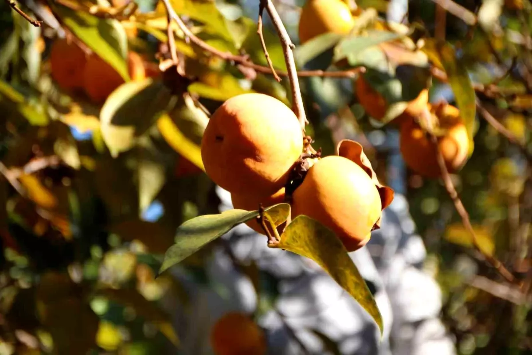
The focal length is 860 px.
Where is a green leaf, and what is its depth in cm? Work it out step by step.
Location: (213, 231)
Opposite edges: (164, 255), (287, 204)
Apparent span = sqrt((287 - 164)^2 + (255 - 204)^2) = 133 px
Real span ≈ 7.8 cm
Depth = focal length * real span / apparent span = 860 * 7.8 / 133 = 50.4 cm
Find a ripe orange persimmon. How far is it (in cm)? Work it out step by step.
Location: (251, 144)
Opposite edges: (221, 187), (282, 103)
Apparent span = sqrt((282 - 221)^2 + (187 - 103)^2) = 104 px
Real span ≈ 6.4 cm
Depth = focal length * real span / apparent span = 860 * 6.4 / 104 = 52.9 cm
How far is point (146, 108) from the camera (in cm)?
76.5
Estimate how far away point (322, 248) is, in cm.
49.3
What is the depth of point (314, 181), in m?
0.521
